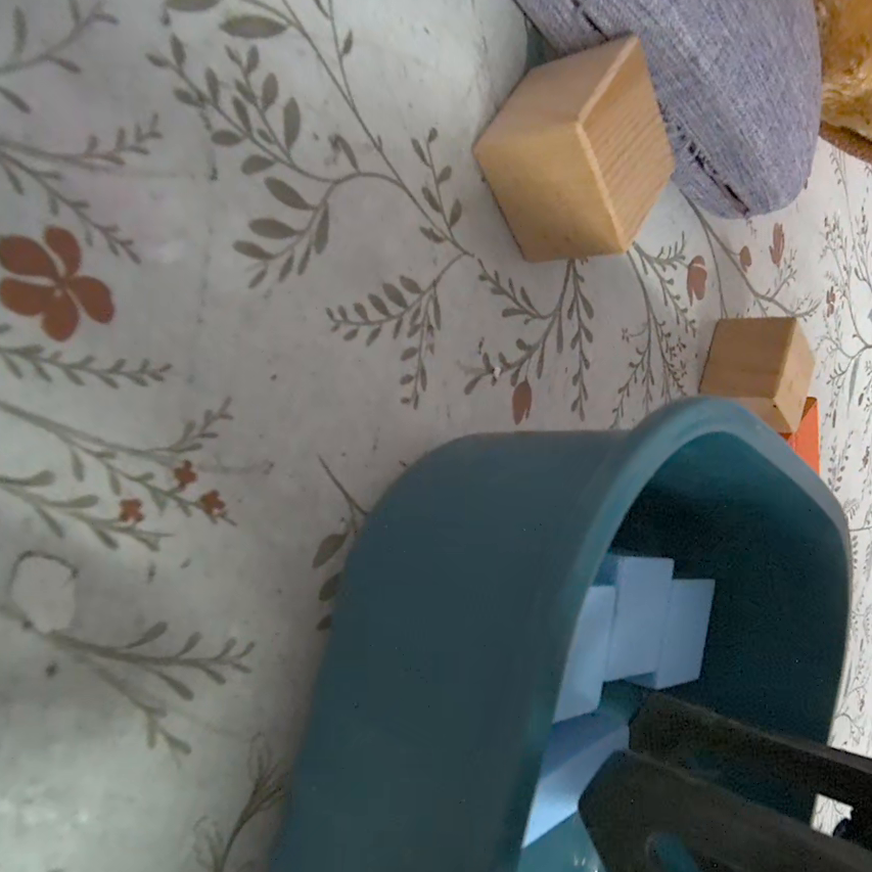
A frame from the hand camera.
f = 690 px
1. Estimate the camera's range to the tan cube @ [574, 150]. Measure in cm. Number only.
14.1
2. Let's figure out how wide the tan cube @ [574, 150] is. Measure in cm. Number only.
4.2
